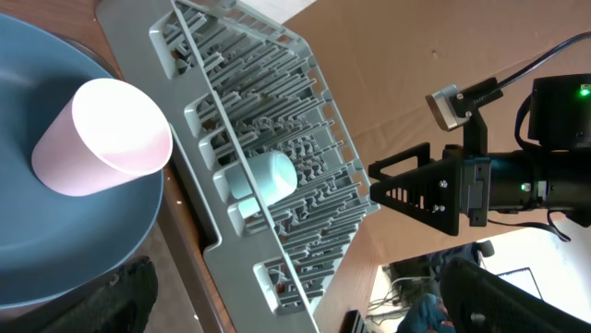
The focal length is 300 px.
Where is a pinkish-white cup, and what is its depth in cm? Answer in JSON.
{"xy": [115, 148], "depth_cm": 23.0}
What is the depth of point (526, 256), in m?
2.47
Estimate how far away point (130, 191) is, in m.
0.27
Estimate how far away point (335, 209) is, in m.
0.62
